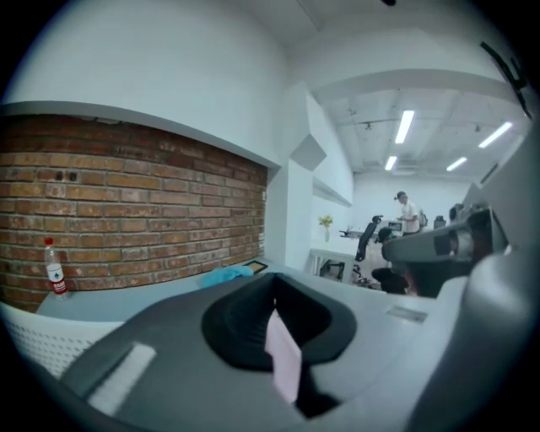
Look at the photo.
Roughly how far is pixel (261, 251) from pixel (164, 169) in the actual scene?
It's about 79.3 cm.

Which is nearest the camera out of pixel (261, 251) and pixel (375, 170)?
It looks like pixel (261, 251) is nearer.

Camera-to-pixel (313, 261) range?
Pixel (313, 261) sits about 124.7 cm away.

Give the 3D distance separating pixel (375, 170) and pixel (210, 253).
approx 584.7 cm

